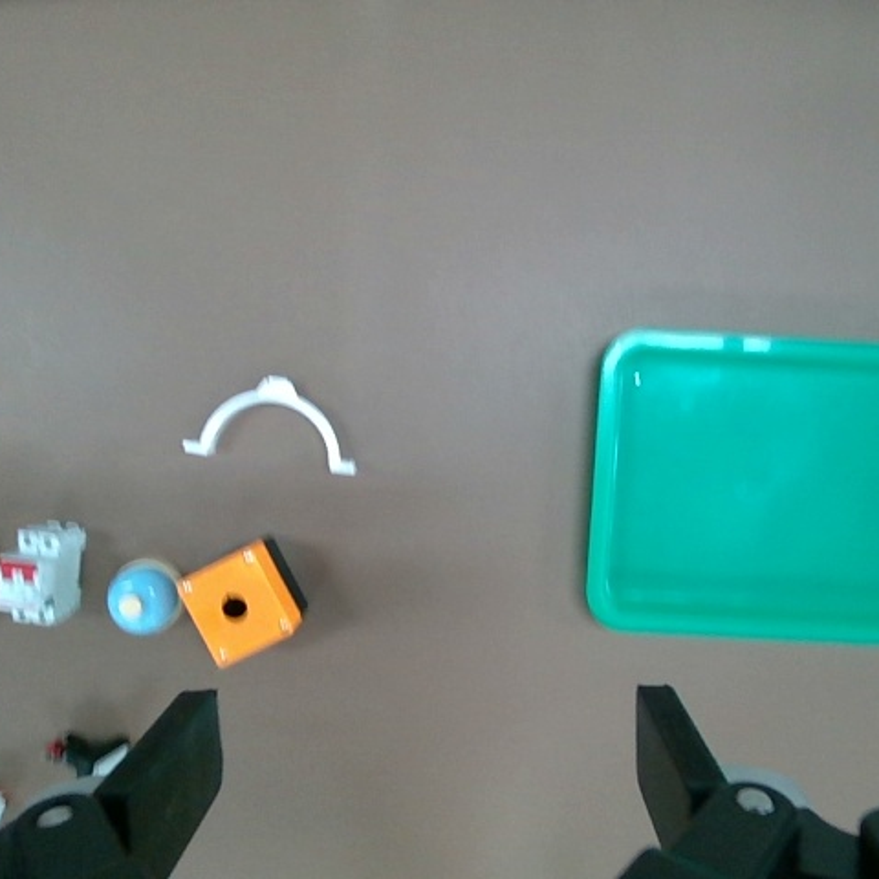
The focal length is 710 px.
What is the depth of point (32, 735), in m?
0.659
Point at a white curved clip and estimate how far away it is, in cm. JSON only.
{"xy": [277, 392], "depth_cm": 62.8}
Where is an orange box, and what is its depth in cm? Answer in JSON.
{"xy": [244, 603], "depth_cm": 59.7}
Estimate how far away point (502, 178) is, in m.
0.628
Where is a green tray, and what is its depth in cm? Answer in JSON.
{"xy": [782, 480], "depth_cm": 64.3}
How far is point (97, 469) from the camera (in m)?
0.645
